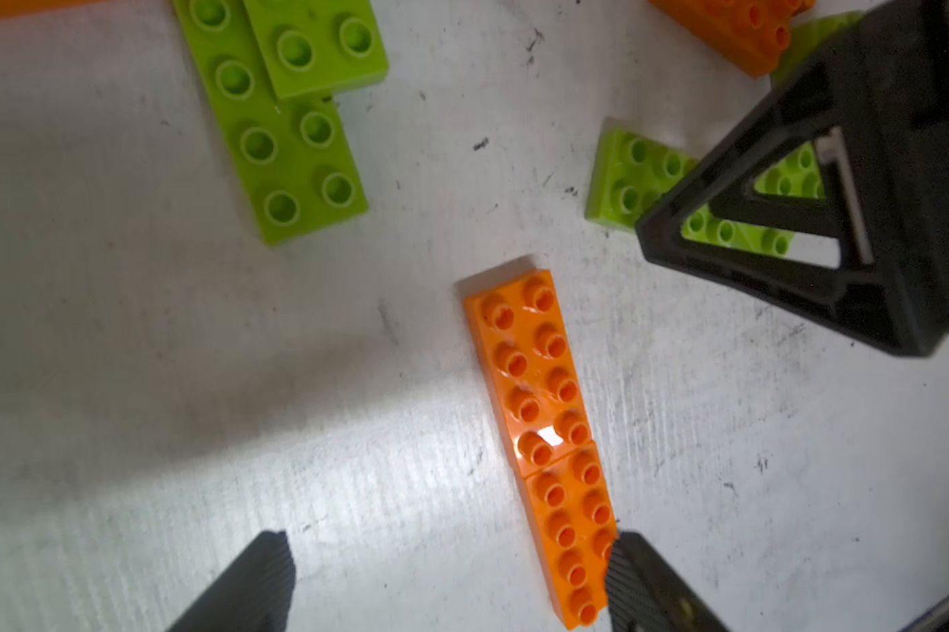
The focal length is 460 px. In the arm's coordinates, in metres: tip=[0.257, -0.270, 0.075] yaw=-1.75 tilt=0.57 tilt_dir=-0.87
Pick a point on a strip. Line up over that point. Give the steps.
Strip: pixel (549, 450)
Where the gripper would land: (380, 451)
Error right in the picture ~ 0.055 m
Error up in the picture ~ -0.002 m
Picture right, in the arm's axes = (cos(yaw), sin(yaw)) = (cos(-1.75), sin(-1.75)) = (-0.178, -0.984)
Picture up, in the arm's axes = (-sin(yaw), cos(yaw)) = (0.984, -0.178)
Move = error right * picture right + error up * picture up = 0.055 * (-0.178, -0.984) + (-0.002) * (0.984, -0.178) = (-0.012, -0.054) m
Target = tip + move = (0.257, -0.270) + (-0.012, -0.054) = (0.245, -0.324) m
Length of the move = sqrt((-0.012)**2 + (-0.054)**2) = 0.055 m
Lined up before the move (within 0.02 m)? 0.055 >= 0.02, so no
